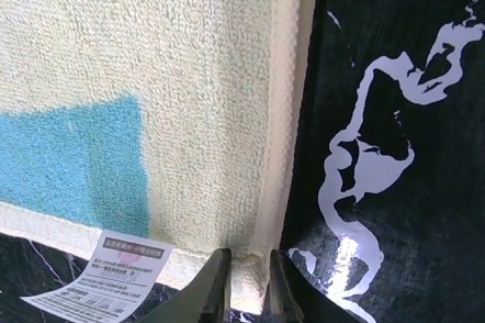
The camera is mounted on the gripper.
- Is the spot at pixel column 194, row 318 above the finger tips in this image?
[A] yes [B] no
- [B] no
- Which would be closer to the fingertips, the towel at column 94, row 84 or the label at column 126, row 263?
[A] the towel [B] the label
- [B] the label
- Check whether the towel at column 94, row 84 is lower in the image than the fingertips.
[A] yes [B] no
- [B] no
